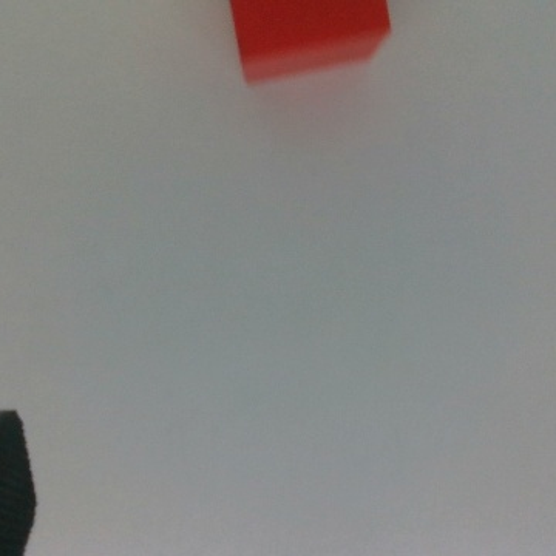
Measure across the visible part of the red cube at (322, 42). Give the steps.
Real size ≈ 4.9 cm
Edge pixels: (237, 42), (380, 42)
Size in the image = 380 - 237 = 143 px
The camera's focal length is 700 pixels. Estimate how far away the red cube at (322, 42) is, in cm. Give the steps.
Depth = focal length · real size / size in the image = 700 · 4.9 / 143 = 24.0 cm
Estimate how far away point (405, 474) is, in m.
0.300
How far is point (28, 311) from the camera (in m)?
0.288
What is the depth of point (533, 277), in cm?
28.8
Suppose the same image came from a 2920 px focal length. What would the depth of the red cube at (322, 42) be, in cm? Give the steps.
Depth = focal length · real size / size in the image = 2920 · 4.9 / 143 = 100.1 cm
